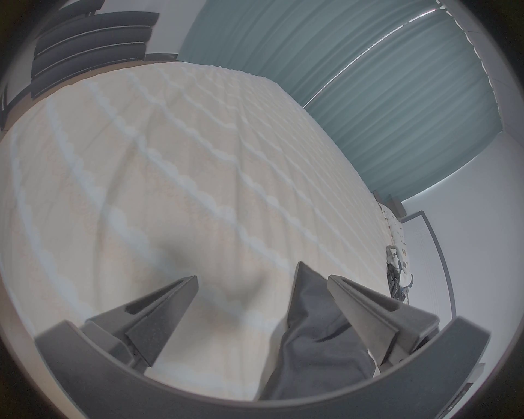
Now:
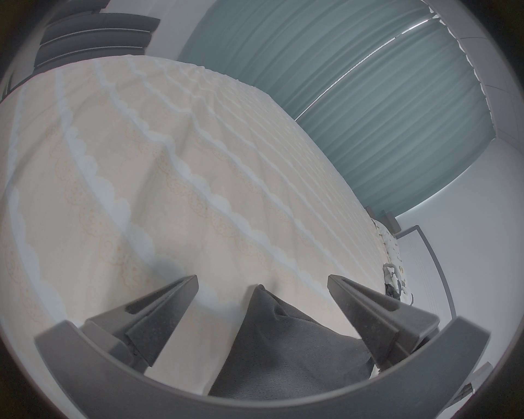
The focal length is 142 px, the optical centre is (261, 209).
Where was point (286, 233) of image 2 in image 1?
[310, 219]
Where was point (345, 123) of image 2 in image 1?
[353, 109]
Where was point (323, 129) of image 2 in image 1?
[332, 115]
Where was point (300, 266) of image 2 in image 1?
[320, 242]
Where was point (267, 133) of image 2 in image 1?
[287, 133]
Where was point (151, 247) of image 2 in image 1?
[246, 233]
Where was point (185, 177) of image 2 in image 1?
[250, 186]
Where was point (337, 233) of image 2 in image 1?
[345, 218]
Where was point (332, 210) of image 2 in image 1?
[341, 198]
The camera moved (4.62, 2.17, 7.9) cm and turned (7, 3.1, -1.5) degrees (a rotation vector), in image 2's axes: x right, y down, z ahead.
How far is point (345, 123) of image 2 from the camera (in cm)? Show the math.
Same point in image 1: (353, 109)
Lens distortion: too large to triangulate
Depth by eye ≈ 109.7 cm
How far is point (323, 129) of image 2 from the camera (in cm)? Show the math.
Same point in image 1: (332, 115)
Lens distortion: too large to triangulate
Depth by eye ≈ 120.2 cm
